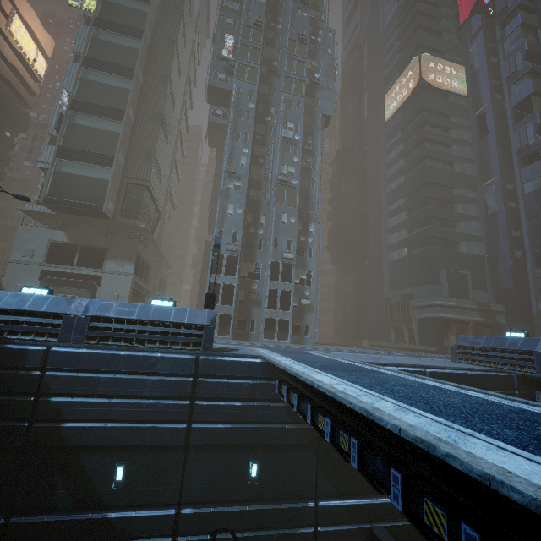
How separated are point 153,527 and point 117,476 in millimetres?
2399

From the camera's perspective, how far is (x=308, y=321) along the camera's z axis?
29.9 meters

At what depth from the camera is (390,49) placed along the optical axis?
50344 millimetres

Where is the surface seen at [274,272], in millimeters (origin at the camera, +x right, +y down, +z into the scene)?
(405, 225, 28781)

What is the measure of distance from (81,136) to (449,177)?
46754mm

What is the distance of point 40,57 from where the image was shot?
167 feet

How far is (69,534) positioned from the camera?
33.0ft

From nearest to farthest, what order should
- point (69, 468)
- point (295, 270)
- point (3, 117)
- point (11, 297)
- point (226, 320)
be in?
1. point (69, 468)
2. point (11, 297)
3. point (226, 320)
4. point (295, 270)
5. point (3, 117)

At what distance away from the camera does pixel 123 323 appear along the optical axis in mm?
12391

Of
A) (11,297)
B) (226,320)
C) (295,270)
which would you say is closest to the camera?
(11,297)

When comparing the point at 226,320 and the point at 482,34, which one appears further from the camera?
the point at 482,34

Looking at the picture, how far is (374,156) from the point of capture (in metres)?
47.6

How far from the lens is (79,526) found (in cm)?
1016

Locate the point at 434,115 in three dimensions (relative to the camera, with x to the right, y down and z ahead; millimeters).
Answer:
(24660, -23385, 40781)

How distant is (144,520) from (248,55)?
142 ft

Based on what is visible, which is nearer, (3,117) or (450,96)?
(450,96)

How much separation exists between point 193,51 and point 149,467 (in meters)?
65.6

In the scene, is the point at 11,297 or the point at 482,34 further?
the point at 482,34

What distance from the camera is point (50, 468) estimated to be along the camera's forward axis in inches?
412

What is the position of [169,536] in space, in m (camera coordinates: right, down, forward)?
(-4.04, 10.64, 10.83)

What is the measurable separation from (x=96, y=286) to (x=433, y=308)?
38649 mm

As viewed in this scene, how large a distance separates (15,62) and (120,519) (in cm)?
6742

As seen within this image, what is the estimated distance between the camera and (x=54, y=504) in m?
10.3
